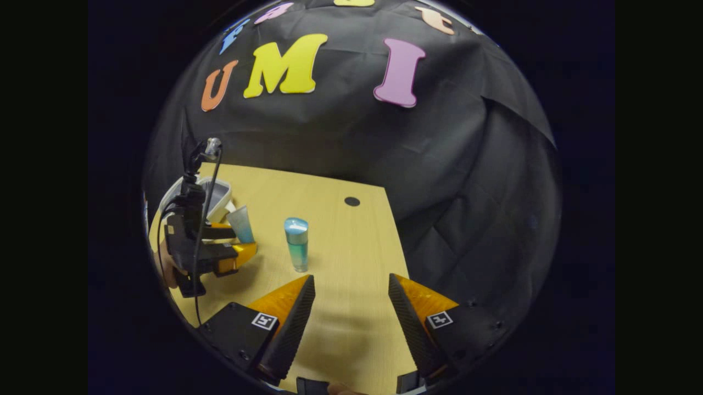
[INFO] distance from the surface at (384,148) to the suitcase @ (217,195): 638 mm.
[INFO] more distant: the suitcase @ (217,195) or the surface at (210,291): The suitcase @ (217,195).
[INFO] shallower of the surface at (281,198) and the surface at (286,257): The surface at (286,257).
